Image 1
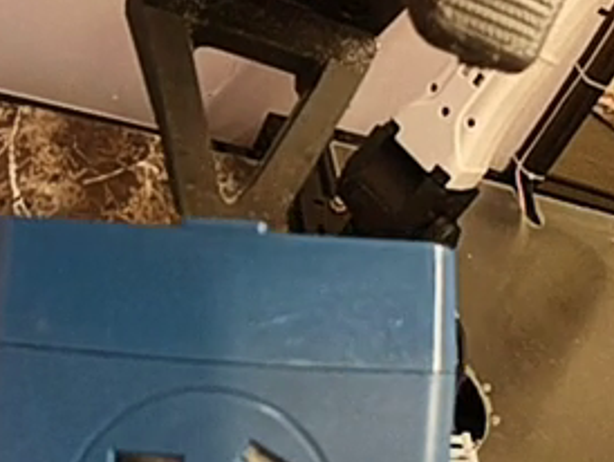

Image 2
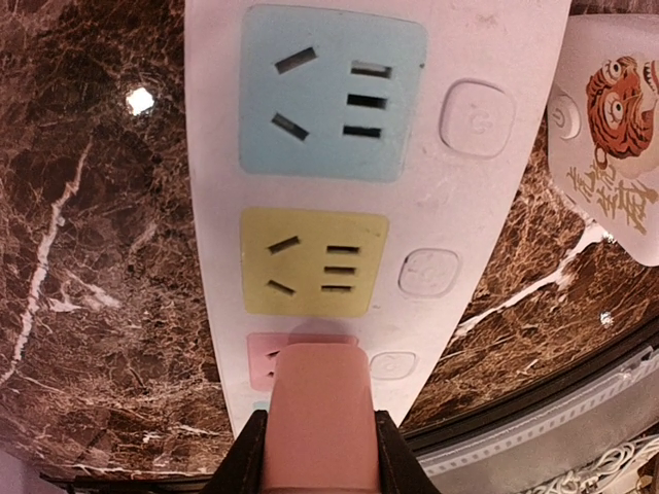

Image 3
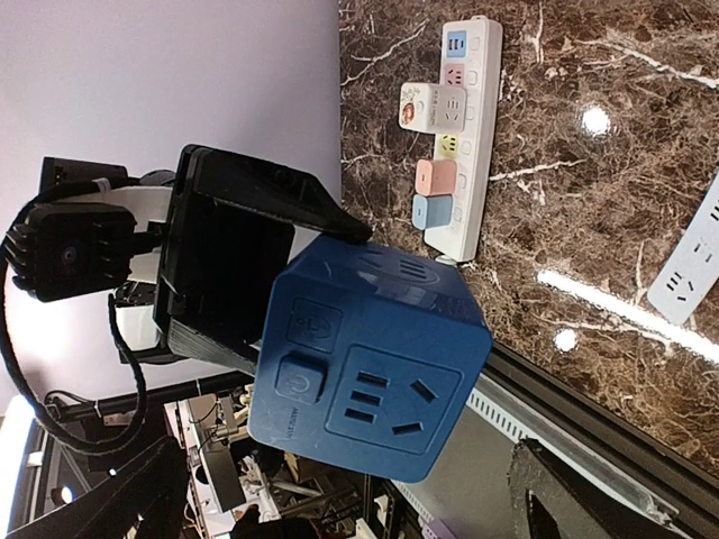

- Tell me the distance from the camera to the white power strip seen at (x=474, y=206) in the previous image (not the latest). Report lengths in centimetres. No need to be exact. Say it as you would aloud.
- Eight centimetres.
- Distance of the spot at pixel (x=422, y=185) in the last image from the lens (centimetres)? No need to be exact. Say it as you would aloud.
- Forty-five centimetres.
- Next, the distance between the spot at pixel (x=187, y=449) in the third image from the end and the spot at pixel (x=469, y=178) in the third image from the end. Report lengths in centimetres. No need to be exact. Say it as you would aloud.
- Forty-three centimetres.
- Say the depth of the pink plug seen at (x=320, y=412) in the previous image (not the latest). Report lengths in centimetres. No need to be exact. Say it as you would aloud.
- Eight centimetres.
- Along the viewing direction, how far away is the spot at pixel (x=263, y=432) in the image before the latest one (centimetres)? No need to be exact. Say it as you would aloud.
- Eight centimetres.
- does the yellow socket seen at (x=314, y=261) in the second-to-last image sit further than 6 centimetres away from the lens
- Yep.
